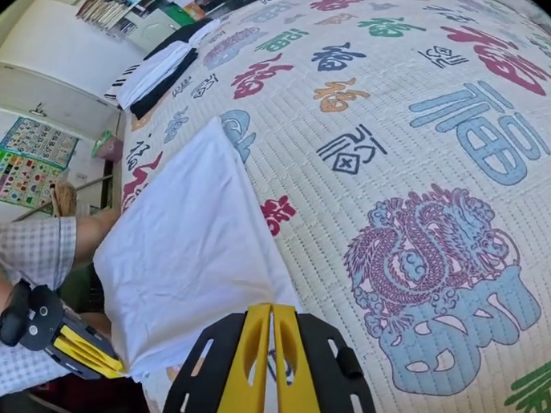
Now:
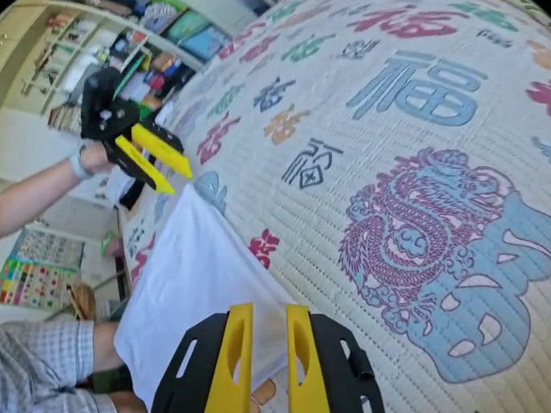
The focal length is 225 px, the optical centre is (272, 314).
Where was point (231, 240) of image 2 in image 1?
[245, 192]
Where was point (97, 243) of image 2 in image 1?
[91, 142]
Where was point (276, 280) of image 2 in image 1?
[278, 249]
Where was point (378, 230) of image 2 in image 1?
[389, 243]
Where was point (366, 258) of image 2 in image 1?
[370, 263]
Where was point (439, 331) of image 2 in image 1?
[405, 346]
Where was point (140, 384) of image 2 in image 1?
[112, 305]
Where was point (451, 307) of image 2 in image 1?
[422, 332]
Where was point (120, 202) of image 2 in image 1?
[130, 108]
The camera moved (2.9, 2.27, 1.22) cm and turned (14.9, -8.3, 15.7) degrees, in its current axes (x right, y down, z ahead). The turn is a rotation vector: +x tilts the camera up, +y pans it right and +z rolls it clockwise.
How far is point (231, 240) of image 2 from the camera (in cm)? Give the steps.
Same point in image 1: (245, 192)
Lens distortion: too large to triangulate
Depth by eye ≈ 26.7 cm
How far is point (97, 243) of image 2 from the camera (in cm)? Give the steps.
Same point in image 1: (91, 142)
Lens distortion: too large to triangulate
Depth by eye ≈ 210.5 cm
